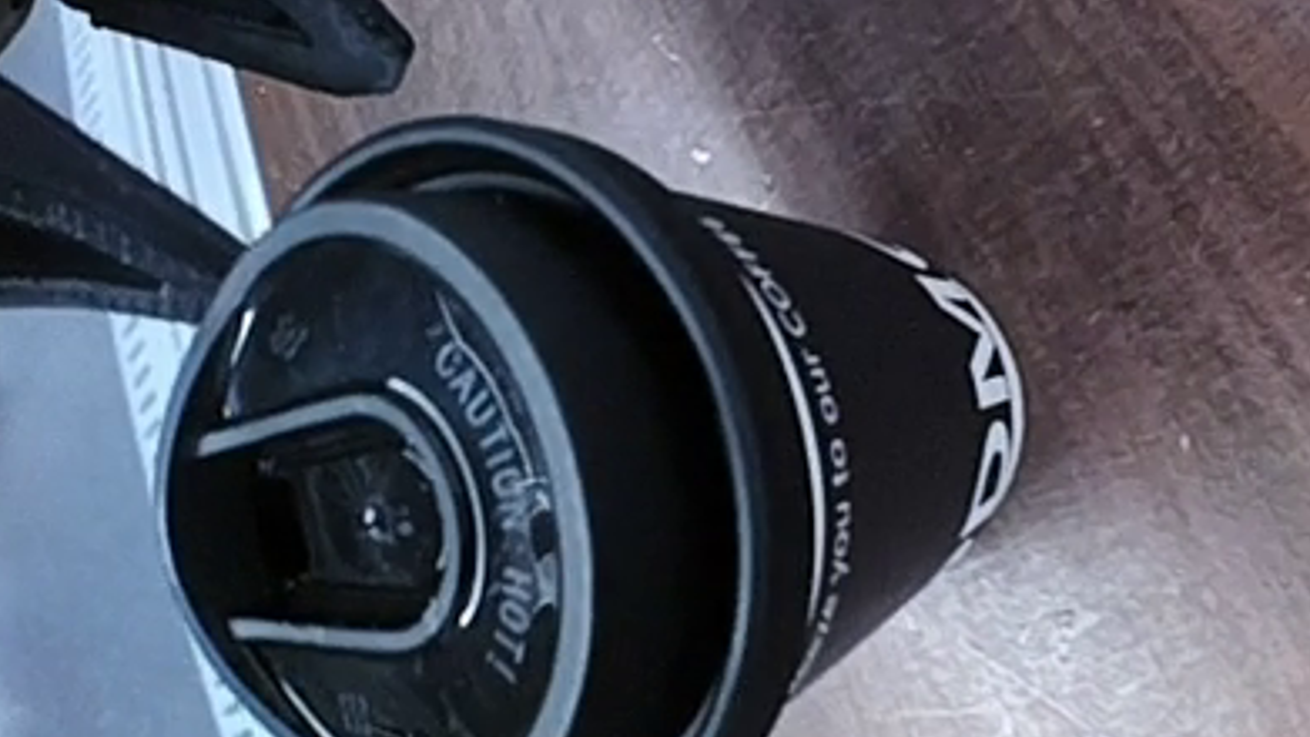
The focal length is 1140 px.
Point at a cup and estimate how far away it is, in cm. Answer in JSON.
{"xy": [561, 453], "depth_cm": 9.8}
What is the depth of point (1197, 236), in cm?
17.5
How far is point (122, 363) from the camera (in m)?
0.428
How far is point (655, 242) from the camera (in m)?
0.107
